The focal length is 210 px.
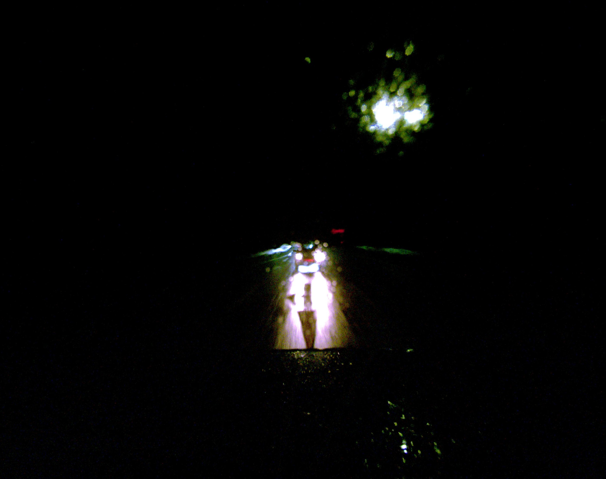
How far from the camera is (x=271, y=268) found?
13150mm

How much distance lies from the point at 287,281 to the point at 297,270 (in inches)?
118

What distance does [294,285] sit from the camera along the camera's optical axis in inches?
319

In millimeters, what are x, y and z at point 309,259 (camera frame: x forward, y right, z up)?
(12818, 308, -1028)

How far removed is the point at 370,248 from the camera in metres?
21.7

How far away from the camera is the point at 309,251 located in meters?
12.2

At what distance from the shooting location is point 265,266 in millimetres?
14243

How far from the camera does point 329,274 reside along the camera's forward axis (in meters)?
10.3

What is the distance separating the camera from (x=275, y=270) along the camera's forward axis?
12158mm

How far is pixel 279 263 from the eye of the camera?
1599cm

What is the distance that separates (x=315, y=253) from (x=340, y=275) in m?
3.51

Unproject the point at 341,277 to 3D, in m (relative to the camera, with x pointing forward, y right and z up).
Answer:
(9.33, 1.62, -1.57)

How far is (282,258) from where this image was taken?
19898mm

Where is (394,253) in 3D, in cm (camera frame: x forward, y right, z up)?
(1560, 660, -86)
